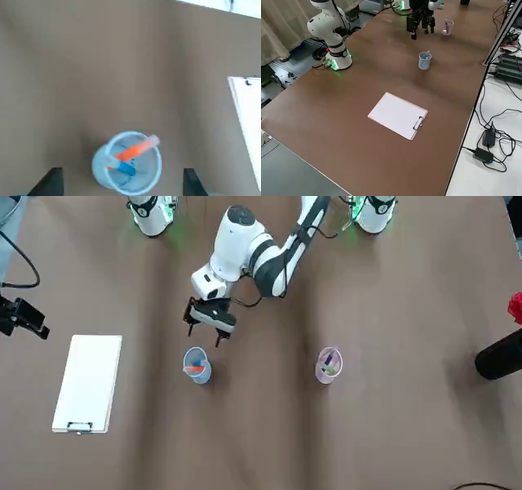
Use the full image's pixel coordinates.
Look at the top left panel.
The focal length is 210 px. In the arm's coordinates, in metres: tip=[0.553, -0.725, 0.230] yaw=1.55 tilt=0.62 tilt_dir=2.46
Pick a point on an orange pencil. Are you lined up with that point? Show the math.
Orange pencil: at (136, 148)
Where the gripper would land if lowered vertically: (80, 175)
Error right in the picture: about 0.058 m
Error up in the picture: about 0.035 m
Picture right, in the arm's axes = (cos(yaw), sin(yaw)) = (cos(1.55), sin(1.55)) = (0.021, 1.000)
Picture up, in the arm's axes = (-sin(yaw), cos(yaw)) = (-1.000, 0.021)
Move = error right * picture right + error up * picture up = 0.058 * (0.021, 1.000) + 0.035 * (-1.000, 0.021) = (-0.034, 0.059) m
Target = tip + move = (0.553, -0.725) + (-0.034, 0.059) = (0.519, -0.666) m
Distance to move = sqrt((-0.034)^2 + 0.059^2) = 0.068 m
Lined up (within 0.02 m)? 0.068 >= 0.02, so no
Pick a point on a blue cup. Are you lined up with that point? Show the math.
Blue cup: at (126, 161)
Where the gripper would land if lowered vertically: (80, 175)
Error right in the picture: about 0.059 m
Error up in the picture: about 0.019 m
Picture right, in the arm's axes = (cos(yaw), sin(yaw)) = (cos(1.55), sin(1.55)) = (0.021, 1.000)
Picture up, in the arm's axes = (-sin(yaw), cos(yaw)) = (-1.000, 0.021)
Move = error right * picture right + error up * picture up = 0.059 * (0.021, 1.000) + 0.019 * (-1.000, 0.021) = (-0.018, 0.059) m
Target = tip + move = (0.553, -0.725) + (-0.018, 0.059) = (0.535, -0.666) m
Distance to move = sqrt((-0.018)^2 + 0.059^2) = 0.062 m
Lined up (within 0.02 m)? 0.062 >= 0.02, so no
